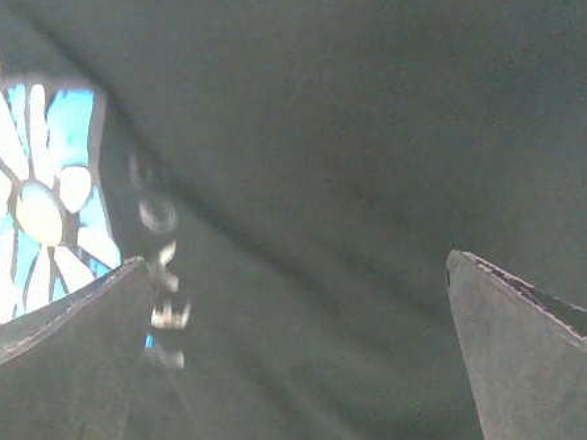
Question: Nearer to camera: pixel (145, 369), or pixel (392, 59)?
Answer: Pixel (392, 59)

Question: farther from camera: pixel (307, 42) than pixel (134, 327)? Reply YES or NO.
Answer: YES

Question: depth of pixel (494, 111)
(in cm)
Answer: 23 centimetres

Question: Estimate depth: pixel (300, 250). (in cm)
Answer: 30 centimetres

